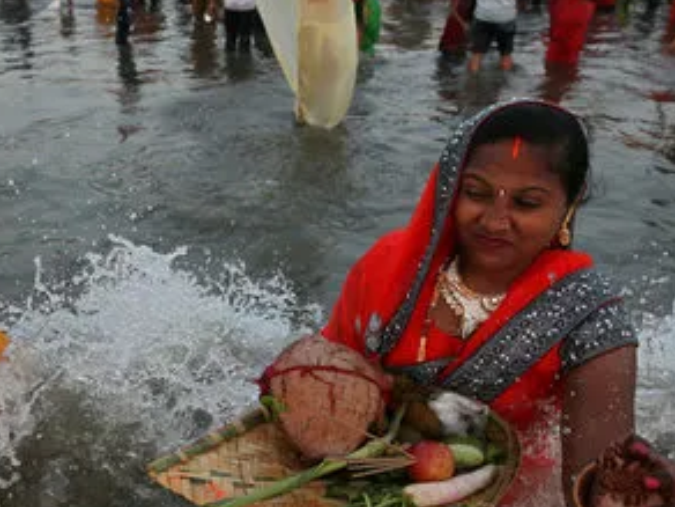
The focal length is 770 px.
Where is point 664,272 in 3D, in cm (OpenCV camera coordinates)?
(200, 14, 527)

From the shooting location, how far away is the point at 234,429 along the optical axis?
219cm

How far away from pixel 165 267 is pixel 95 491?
87.4 inches

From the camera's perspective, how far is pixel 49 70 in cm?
1088

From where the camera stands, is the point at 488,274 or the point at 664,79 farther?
the point at 664,79

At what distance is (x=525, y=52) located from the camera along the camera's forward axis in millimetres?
12755

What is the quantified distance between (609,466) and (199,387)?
222 cm

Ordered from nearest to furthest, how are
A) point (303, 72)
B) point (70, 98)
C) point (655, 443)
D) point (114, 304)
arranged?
point (655, 443) < point (114, 304) < point (303, 72) < point (70, 98)

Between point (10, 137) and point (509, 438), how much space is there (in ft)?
22.5

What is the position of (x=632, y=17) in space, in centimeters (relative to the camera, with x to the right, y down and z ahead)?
(572, -467, 1712)

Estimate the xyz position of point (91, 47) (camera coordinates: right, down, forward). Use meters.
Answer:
(-4.24, -3.54, 12.91)

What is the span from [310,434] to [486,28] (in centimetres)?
929

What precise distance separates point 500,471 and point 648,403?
1.84 m

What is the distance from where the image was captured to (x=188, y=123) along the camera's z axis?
821 centimetres

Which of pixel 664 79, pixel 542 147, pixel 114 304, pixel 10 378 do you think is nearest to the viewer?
pixel 542 147

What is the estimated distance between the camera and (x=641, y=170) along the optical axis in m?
7.22

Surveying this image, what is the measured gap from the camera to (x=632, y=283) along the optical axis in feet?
16.6

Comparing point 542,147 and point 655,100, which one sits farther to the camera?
point 655,100

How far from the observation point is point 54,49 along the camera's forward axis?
1266 centimetres

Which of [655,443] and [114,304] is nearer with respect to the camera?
[655,443]

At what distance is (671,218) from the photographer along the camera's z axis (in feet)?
20.1

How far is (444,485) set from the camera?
1998 mm

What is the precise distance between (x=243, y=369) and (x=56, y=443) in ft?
3.55
